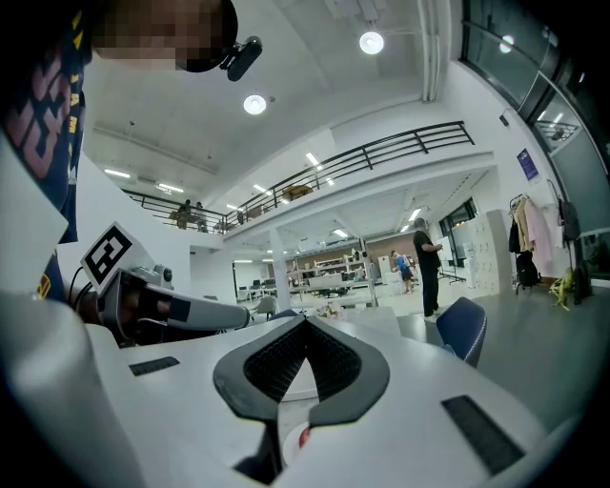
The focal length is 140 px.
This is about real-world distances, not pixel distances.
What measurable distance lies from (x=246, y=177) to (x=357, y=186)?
13.476 ft

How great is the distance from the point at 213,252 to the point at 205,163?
357.8 centimetres

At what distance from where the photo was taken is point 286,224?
384.5 centimetres

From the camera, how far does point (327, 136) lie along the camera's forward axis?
386.8 centimetres

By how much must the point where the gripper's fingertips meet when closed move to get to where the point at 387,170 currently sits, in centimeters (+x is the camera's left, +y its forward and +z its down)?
(-160.3, 231.6, -159.0)

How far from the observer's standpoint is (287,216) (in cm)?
363.8

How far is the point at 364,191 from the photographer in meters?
2.701

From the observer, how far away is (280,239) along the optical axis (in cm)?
378.5

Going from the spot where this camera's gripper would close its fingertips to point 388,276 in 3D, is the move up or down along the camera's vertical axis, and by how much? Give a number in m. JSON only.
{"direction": "down", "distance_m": 1.015}

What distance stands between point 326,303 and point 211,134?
592.8 centimetres

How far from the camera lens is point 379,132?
2.826 meters

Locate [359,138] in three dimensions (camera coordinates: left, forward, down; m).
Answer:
(-1.383, 3.086, -2.835)

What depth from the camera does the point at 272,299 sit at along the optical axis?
2.216 meters

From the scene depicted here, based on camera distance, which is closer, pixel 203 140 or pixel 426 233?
pixel 426 233

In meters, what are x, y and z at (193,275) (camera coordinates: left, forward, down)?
(3.957, 4.237, 0.974)

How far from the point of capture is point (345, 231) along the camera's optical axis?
16.597 feet

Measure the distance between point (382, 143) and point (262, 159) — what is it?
3.602 m

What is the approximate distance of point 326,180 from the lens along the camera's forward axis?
3.278 metres

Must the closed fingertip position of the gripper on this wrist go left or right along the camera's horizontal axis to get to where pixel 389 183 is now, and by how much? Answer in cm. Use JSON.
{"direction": "right", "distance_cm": 163.5}

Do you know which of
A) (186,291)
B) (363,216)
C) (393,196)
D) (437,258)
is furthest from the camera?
(363,216)

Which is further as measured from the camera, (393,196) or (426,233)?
(393,196)

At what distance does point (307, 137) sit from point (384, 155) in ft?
7.696

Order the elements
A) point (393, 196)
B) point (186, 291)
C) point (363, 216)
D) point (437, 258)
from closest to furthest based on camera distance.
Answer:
point (437, 258) < point (186, 291) < point (393, 196) < point (363, 216)

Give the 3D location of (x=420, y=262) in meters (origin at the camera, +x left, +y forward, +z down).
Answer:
(-1.809, 1.928, 0.230)

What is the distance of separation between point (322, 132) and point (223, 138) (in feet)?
10.979

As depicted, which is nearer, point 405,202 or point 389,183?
point 389,183

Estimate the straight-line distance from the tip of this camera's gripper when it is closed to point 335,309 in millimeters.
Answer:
693
